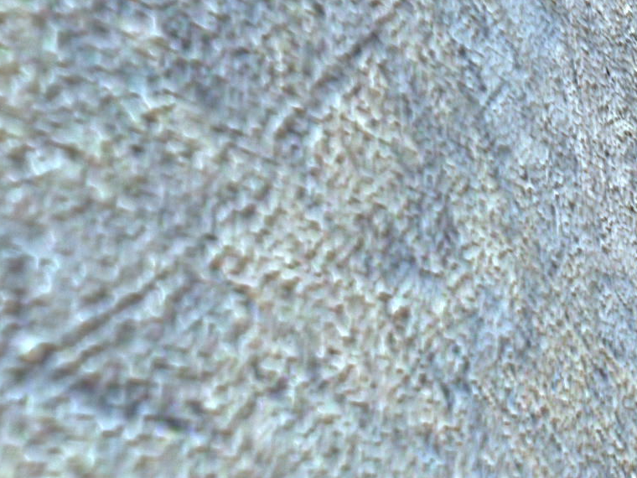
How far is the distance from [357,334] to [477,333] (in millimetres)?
89

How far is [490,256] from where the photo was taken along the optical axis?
415 mm

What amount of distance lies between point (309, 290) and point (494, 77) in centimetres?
22

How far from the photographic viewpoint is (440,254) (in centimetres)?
38

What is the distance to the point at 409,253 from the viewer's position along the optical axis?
1.20 feet

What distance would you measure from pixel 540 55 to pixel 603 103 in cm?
8

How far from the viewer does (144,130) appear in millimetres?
281

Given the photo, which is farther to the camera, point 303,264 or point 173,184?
point 303,264

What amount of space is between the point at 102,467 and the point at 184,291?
7 cm

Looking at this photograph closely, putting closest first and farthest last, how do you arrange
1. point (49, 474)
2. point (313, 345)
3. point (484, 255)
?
1. point (49, 474)
2. point (313, 345)
3. point (484, 255)

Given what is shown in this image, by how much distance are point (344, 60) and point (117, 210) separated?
159mm

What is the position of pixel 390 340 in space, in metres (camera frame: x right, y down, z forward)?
(0.03, 0.05, 0.34)

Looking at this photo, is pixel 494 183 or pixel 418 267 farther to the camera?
pixel 494 183

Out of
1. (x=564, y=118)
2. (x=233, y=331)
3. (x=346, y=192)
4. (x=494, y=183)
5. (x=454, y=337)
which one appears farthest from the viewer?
(x=564, y=118)

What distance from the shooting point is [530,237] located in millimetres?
449

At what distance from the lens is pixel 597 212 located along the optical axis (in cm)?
52

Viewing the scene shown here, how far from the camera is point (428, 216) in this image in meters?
0.39

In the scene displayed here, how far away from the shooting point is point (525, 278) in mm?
432

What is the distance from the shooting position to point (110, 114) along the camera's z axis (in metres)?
0.27

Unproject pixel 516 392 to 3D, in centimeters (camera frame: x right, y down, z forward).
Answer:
(11, 8, 40)

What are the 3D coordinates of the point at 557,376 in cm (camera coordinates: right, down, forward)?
(14, 8, 43)

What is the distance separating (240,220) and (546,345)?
0.72ft
